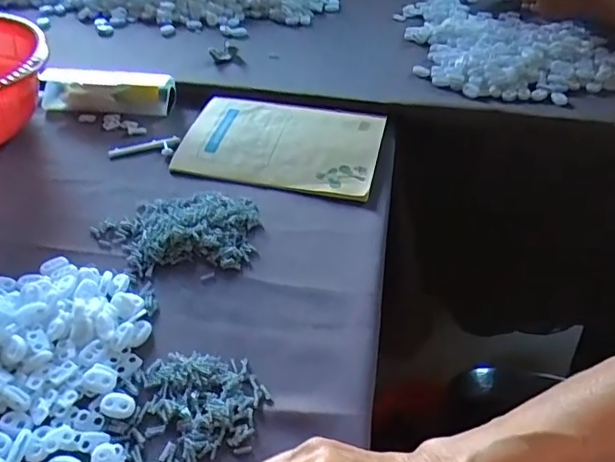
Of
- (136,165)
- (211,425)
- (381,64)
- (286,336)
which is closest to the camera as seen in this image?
(211,425)

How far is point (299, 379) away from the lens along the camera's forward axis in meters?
0.37

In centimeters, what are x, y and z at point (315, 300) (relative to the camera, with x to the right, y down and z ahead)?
(0.6, 5.6, 42.3)

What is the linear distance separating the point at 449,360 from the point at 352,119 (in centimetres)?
48.6

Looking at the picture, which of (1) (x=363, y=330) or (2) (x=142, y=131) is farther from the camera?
(2) (x=142, y=131)

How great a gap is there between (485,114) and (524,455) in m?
0.41

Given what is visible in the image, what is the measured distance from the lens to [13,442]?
33.0 cm

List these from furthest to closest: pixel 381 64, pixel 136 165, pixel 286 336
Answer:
pixel 381 64, pixel 136 165, pixel 286 336

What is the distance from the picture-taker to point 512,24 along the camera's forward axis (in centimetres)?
78.9

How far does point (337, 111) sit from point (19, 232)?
1.170 feet

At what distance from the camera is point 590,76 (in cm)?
65.4

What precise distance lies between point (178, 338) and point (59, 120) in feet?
1.22

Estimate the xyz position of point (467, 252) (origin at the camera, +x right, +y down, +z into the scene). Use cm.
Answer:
(21.6, 2.9, 71.1)

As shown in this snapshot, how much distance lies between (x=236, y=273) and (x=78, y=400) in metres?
0.15

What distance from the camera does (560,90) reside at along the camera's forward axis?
0.64m

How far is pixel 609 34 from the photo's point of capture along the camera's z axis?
27.36 inches

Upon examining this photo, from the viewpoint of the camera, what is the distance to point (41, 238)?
479 millimetres

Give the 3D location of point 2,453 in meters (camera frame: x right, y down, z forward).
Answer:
(-0.189, 0.137, 0.326)

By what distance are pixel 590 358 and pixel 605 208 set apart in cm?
41.6

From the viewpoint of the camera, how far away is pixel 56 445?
1.080 feet

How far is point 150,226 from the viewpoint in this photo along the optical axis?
47.5 cm

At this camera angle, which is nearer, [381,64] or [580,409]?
[580,409]

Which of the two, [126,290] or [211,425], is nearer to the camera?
[211,425]
